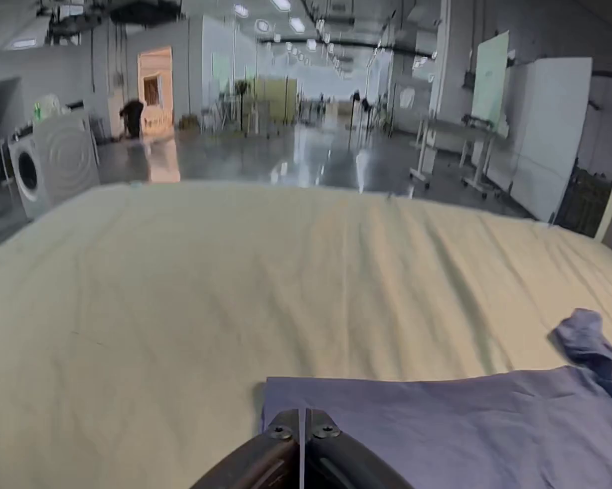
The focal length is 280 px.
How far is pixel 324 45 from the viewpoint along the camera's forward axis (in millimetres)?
5651

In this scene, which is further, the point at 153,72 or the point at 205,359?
the point at 153,72

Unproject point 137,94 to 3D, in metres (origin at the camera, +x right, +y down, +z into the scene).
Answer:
(-4.080, -3.897, 5.699)

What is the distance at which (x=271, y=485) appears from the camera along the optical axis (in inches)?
2.40

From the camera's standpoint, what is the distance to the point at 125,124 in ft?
18.017

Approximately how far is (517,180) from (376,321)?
11.482 feet

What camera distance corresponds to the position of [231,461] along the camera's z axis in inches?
2.44

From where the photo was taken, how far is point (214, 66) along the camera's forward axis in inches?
227.83

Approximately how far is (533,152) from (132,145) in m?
6.625

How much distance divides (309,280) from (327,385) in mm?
175

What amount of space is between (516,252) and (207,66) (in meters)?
7.257

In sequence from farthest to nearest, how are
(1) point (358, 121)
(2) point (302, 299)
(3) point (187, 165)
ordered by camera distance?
(1) point (358, 121) → (3) point (187, 165) → (2) point (302, 299)

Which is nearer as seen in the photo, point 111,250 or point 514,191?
point 111,250

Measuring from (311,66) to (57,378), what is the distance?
23.388 feet

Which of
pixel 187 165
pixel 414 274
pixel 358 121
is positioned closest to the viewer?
pixel 414 274

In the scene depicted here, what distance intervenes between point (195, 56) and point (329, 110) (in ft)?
11.122

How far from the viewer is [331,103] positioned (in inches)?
242.27

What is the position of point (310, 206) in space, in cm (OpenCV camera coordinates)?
(1.1, -8.8, 65.4)

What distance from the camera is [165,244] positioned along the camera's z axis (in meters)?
0.469

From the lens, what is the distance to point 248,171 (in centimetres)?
298.6

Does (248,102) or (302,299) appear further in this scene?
(248,102)

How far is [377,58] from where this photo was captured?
5610 mm

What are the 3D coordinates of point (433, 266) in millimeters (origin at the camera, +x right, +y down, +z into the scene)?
(217, 33, 451)
